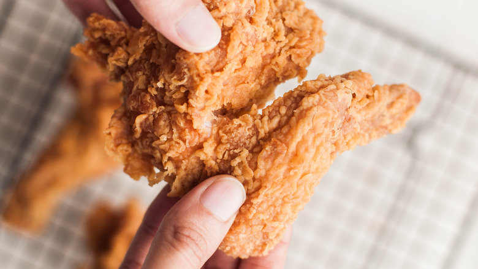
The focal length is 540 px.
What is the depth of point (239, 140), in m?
0.215
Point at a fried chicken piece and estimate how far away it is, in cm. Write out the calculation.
Position in the image: (297, 148)
Edges: (220, 246), (405, 86)
Apparent size = √((405 − 220)² + (246 − 86)²) = 245 px
Real size ≈ 9.8 cm
Distance from the camera = focal length × real size / apparent size = 540 × 9.8 / 245 = 21.6 cm
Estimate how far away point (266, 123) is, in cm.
21.3
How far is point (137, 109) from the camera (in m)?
0.222
